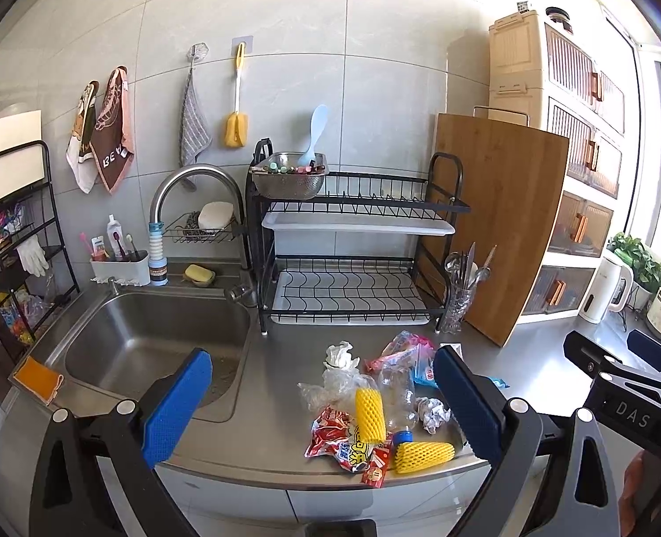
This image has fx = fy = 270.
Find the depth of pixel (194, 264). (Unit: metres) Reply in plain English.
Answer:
Estimated at 0.721m.
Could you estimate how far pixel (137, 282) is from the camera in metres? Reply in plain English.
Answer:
I'd estimate 0.680m.
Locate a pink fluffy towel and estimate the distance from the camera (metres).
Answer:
The camera can't see the pink fluffy towel from here.
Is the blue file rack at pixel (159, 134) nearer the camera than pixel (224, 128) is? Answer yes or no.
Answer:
I can't spot any blue file rack.
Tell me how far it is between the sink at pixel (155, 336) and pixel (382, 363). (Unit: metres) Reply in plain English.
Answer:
They're about 0.729m apart.
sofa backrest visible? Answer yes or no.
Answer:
No.
